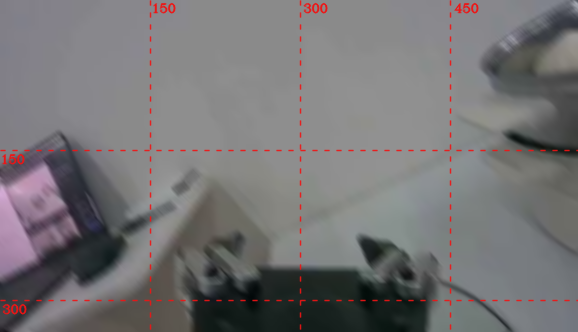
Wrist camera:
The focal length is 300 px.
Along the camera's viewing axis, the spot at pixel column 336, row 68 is 0.596 m out.
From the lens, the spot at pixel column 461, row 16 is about 0.549 m away.
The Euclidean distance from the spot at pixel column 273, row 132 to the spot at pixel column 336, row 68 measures 0.184 m.
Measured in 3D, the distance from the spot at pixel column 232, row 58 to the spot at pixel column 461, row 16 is 0.443 m.
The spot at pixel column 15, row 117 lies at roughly 0.671 m from the camera.
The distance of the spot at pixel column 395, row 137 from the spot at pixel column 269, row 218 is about 0.344 m.
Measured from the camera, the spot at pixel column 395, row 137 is 0.634 m away.
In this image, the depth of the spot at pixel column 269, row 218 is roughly 0.718 m.
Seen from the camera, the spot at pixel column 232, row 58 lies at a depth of 0.602 m.
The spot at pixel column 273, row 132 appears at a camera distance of 0.648 m.
